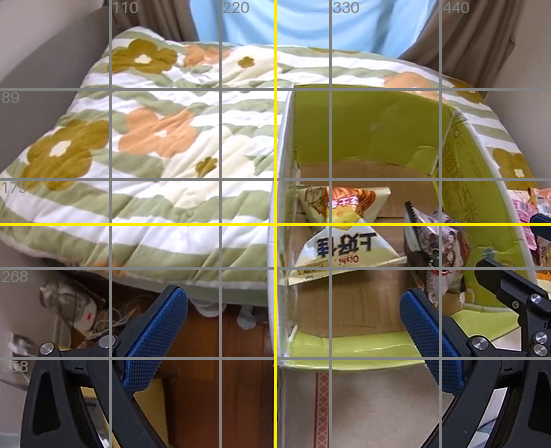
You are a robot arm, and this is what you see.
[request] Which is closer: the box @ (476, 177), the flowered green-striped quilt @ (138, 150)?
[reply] The box.
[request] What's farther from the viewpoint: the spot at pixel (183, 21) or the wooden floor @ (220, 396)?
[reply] The spot at pixel (183, 21).
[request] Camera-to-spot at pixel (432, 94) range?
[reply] 0.845 metres.
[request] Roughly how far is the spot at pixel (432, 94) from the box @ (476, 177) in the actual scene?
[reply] 0.884 metres.
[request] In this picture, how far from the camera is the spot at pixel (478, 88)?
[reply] 1.006 metres.
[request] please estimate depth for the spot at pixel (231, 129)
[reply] 0.712 metres.
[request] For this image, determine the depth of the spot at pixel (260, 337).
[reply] 0.863 metres.
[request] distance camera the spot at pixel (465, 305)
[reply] 0.254 metres.
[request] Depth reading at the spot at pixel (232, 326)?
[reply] 0.882 metres.
